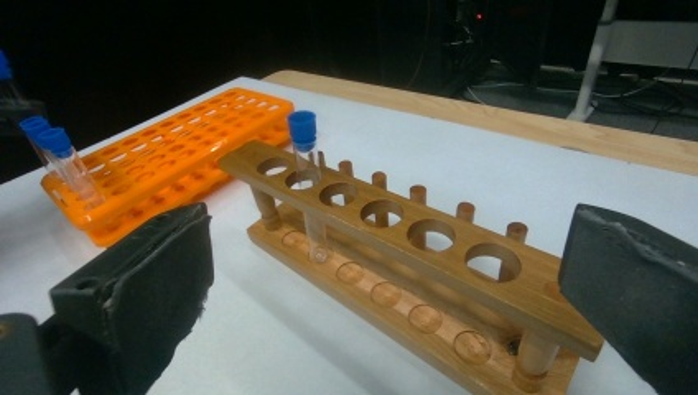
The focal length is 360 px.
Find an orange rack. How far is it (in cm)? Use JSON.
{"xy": [155, 171], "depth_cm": 33.2}
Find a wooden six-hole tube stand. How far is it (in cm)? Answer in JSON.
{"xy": [493, 326], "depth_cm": 20.4}
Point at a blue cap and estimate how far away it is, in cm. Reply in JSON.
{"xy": [302, 119], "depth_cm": 19.9}
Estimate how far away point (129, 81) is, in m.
1.022
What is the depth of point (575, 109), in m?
1.518
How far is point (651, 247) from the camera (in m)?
0.065
